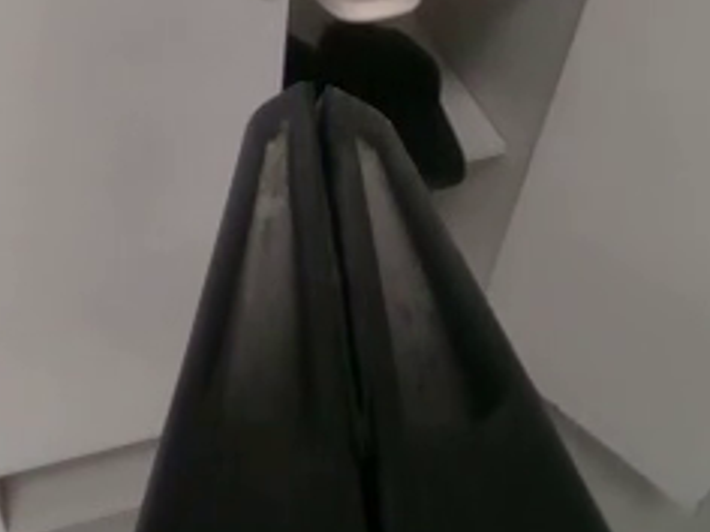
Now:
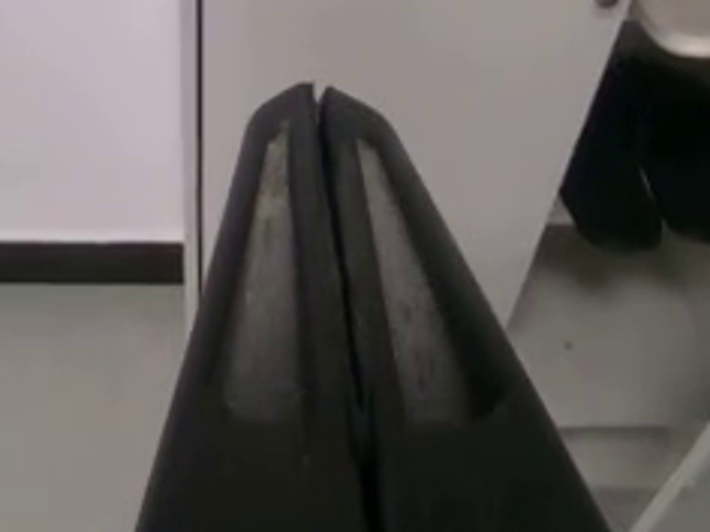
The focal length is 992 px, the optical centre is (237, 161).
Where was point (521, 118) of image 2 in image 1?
[219, 108]
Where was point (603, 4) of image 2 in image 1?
out of view
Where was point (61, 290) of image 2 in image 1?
out of view
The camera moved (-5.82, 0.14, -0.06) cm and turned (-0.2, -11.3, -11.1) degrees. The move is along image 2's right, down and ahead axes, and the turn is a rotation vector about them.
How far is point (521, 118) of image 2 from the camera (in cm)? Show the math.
Match in image 1: (219, 108)
Lens distortion: small
Without the rotation = (219, 108) rotated by (0.2, 11.3, 11.1) degrees = (427, 120)
Disparity in x = 427 - 521 = -94 px
Pixels from centre = 427 - 237 = 190 px
Depth = (focal length * move right - pixels from centre * move ahead) / disparity = (992 * (-5.82) - 190 * (-0.06)) / (-94) = (-5773.44 - (-11.4)) / (-94) = -5762.04 / (-94) = 61.3 cm
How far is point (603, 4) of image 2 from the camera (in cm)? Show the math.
Match in image 1: out of view, so can't triangulate
Estimated depth ≈ 53.8 cm
